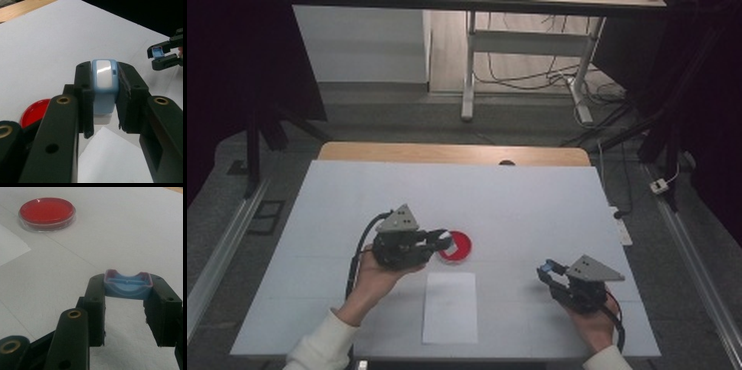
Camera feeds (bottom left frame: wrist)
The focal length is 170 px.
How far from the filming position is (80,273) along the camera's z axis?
182mm

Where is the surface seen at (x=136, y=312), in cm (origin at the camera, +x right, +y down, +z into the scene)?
(4.2, 3.1, 14.8)

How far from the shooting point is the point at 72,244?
0.706 ft

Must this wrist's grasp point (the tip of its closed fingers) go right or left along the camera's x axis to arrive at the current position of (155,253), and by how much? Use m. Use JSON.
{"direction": "right", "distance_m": 0.061}

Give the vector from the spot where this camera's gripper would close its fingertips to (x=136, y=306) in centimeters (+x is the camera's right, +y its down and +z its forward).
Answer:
(2.0, 1.8, 4.2)

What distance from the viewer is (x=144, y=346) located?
0.127m

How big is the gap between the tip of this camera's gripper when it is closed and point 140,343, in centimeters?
5.1

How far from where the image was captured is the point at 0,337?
0.136 m

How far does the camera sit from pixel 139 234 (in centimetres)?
23.2

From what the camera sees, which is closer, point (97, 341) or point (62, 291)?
point (97, 341)

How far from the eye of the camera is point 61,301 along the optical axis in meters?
0.158

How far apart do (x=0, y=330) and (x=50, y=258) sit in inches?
3.59

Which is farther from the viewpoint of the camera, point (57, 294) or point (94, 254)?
point (94, 254)

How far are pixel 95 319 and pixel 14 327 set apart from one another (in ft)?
0.336

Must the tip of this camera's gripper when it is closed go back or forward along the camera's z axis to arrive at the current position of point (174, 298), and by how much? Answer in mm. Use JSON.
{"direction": "back", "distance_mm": 41}

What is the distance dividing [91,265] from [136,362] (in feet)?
0.359

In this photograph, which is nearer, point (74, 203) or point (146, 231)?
point (146, 231)

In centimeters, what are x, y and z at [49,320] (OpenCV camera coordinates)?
(-3.5, 3.6, 14.5)

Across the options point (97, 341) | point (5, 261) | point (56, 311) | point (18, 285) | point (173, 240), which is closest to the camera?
point (97, 341)

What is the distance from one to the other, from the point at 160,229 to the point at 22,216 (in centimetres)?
19.9

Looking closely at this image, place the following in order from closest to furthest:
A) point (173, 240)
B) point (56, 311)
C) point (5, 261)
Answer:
point (56, 311) → point (5, 261) → point (173, 240)

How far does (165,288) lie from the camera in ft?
0.253

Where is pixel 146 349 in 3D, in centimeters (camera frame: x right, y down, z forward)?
(4.3, 5.6, 12.5)

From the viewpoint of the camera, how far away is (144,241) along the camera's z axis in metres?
0.221

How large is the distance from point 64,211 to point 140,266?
0.466 ft

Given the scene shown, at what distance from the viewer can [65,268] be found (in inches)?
7.38
